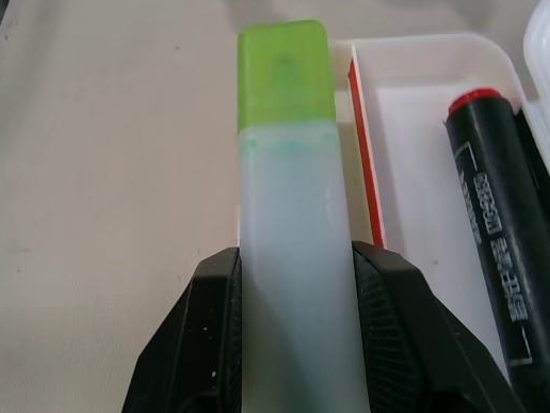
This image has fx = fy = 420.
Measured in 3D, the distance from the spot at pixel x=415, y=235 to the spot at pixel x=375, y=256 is 5.0cm.
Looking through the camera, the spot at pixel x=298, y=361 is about 8.0cm away.
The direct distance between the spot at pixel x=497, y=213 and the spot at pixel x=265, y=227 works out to 6.9cm.
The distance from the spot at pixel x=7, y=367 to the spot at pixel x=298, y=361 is 8.7cm.
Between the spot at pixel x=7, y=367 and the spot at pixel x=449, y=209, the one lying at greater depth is the spot at pixel x=449, y=209.
